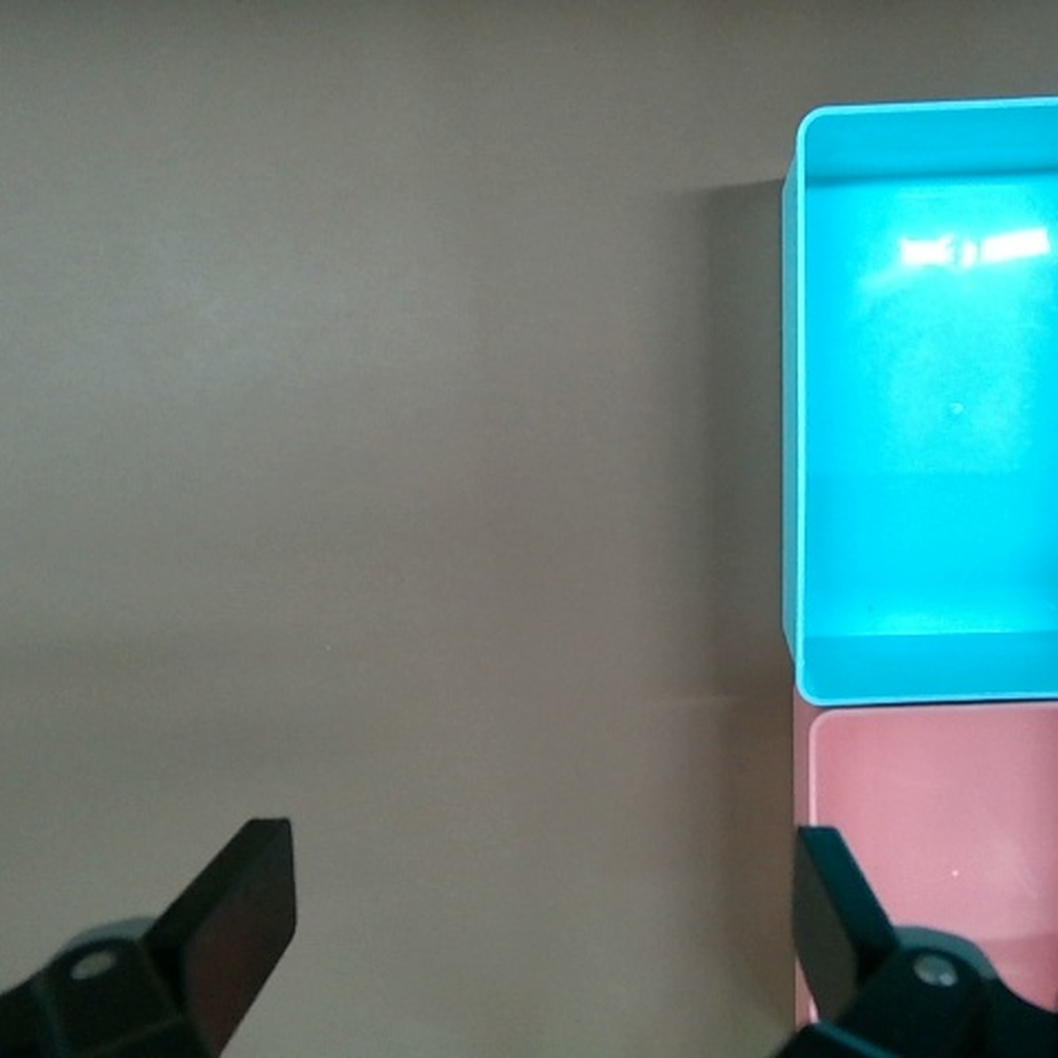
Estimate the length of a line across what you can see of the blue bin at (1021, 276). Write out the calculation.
True size ≈ 32.2 cm
Edges: (1029, 100), (1029, 697)
Size in pixels = 697 − 100 = 597 px
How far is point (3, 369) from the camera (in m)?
0.563
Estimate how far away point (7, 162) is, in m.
0.542
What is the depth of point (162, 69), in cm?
53.1
